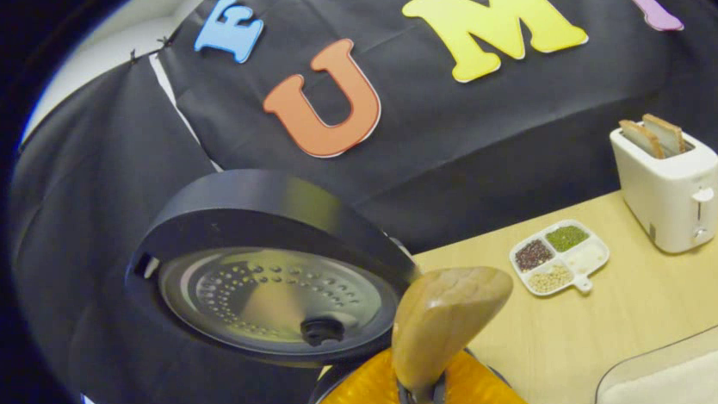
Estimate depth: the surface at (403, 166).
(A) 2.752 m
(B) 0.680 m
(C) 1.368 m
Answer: B
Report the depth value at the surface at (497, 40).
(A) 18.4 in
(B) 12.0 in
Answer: A
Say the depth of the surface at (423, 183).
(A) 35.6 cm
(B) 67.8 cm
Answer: B
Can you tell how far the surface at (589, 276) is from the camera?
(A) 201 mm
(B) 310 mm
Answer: B
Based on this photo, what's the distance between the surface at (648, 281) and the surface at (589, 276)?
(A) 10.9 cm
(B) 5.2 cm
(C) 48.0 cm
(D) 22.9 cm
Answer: A
